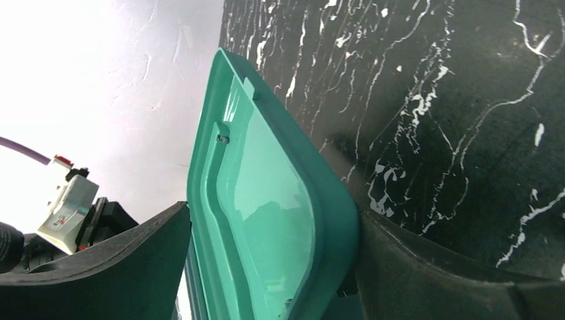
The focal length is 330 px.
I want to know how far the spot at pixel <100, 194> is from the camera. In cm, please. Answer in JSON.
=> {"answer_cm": 81.2}
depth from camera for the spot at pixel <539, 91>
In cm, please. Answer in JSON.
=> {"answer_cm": 15.5}
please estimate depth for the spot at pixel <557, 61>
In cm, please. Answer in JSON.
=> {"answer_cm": 15.0}
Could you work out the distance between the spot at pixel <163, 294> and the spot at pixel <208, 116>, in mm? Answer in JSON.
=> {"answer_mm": 209}
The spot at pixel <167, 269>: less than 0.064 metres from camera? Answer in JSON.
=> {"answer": false}
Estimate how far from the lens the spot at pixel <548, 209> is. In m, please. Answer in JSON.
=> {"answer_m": 0.151}
